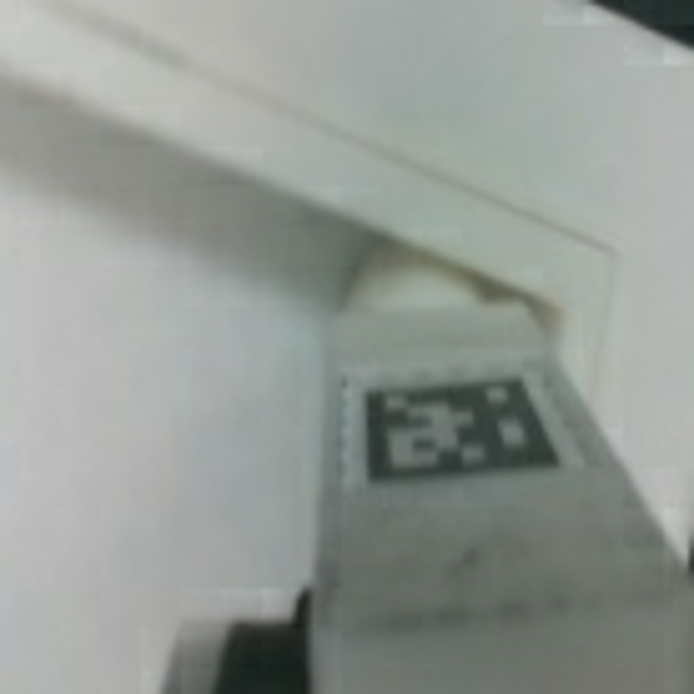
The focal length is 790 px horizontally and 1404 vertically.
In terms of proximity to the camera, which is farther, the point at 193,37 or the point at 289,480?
the point at 289,480

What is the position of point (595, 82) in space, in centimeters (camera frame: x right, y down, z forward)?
(3.8, -2.3, 11.8)

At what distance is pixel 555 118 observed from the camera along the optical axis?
4.68 inches

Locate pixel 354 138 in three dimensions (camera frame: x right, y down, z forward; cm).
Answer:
(0.1, -1.8, 12.0)

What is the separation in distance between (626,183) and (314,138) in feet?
0.160

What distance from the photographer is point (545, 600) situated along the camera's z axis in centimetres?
6.2

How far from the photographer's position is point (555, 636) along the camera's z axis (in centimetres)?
6.2

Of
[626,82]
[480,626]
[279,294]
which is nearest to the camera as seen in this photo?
[480,626]

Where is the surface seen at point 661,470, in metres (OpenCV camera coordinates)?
(0.051, 0.011, 0.125)

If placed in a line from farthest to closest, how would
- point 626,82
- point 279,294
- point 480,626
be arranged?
point 279,294 → point 626,82 → point 480,626

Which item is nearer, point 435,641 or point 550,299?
point 435,641

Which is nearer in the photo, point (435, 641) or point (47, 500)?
point (435, 641)

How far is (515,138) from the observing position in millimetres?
119

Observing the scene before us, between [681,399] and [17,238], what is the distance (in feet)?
0.383

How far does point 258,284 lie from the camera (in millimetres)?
150

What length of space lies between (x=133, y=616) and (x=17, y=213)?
1.85 inches

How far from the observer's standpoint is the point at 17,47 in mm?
119

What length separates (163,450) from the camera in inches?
6.08

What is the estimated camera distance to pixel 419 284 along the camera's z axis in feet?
0.417

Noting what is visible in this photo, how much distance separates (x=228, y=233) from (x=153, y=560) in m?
0.038

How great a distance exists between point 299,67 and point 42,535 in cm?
7.6

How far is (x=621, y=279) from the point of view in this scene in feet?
0.400
